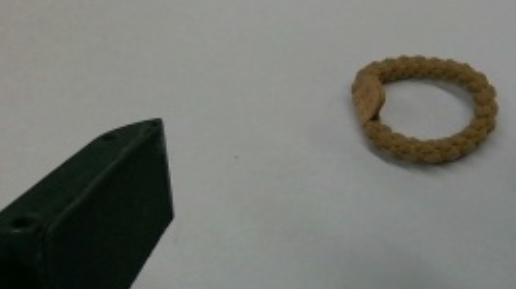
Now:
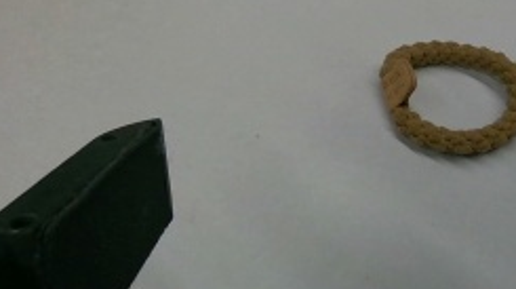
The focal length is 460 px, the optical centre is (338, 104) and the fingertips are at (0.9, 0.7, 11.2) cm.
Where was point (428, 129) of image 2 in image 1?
[399, 141]
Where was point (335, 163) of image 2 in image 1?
[312, 178]
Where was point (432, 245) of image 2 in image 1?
[408, 252]
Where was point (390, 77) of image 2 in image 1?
[360, 93]
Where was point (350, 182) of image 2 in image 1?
[326, 195]
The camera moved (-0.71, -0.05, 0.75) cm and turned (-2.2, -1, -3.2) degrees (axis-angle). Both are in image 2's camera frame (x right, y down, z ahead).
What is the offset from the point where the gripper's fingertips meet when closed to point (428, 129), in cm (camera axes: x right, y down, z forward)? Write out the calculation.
In image 1: (399, 141)
Lens distortion: small
With the camera's turn undone = (399, 141) rotated by (2.2, 1, 3.2) degrees = (405, 127)
Disparity in x = 405 - 428 = -23 px
Pixels from centre = 405 - 338 = 67 px
Depth = (focal length * move right - pixels from centre * move ahead) / disparity = (460 * (-0.71) - 67 * 0.75) / (-23) = (-326.6 - 50.25) / (-23) = -376.85 / (-23) = 16.4 cm
Right of the camera = (x - centre x) * depth / focal length = (428 - 338) * 16.4 / 460 = 3.2 cm
Down from the camera = (y - centre y) * depth / focal length = (129 - 104) * 16.4 / 460 = 0.9 cm
From the fingertips = (right, down, depth) - fingertips = (3.2, 0.9, 16.4) - (0.9, 0.7, 11.2) = (2.3, 0.2, 5.2) cm
Would the fingertips close on that exact spot? no
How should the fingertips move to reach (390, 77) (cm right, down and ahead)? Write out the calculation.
In image 1: (360, 93)
Lens distortion: small
With the camera's turn undone = (360, 93) rotated by (2.2, 1, 3.2) degrees = (369, 77)
Disparity in x = 369 - 390 = -21 px
Pixels from centre = 369 - 338 = 31 px
Depth = (focal length * move right - pixels from centre * move ahead) / disparity = (460 * (-0.71) - 31 * 0.75) / (-21) = (-326.6 - 23.25) / (-21) = -349.85 / (-21) = 16.7 cm
Right of the camera = (x - centre x) * depth / focal length = (390 - 338) * 16.7 / 460 = 1.9 cm
Down from the camera = (y - centre y) * depth / focal length = (77 - 104) * 16.7 / 460 = -1.0 cm
From the fingertips = (right, down, depth) - fingertips = (1.9, -1.0, 16.7) - (0.9, 0.7, 11.2) = (1.0, -1.7, 5.5) cm
Would the fingertips close on that exact spot? no
